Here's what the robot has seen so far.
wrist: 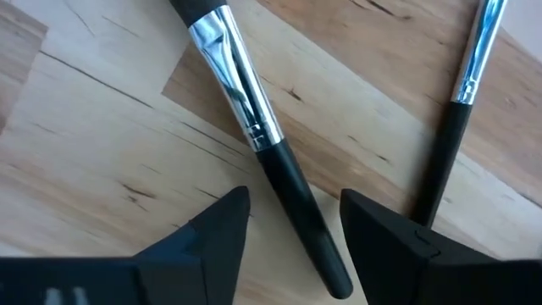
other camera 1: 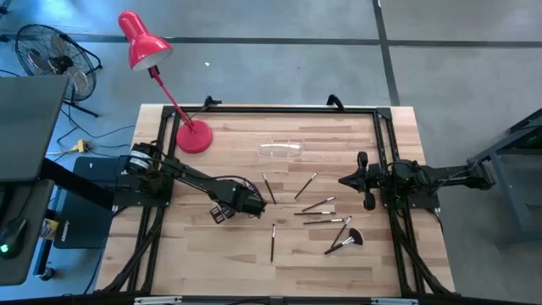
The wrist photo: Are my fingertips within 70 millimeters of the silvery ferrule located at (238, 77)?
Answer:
Yes.
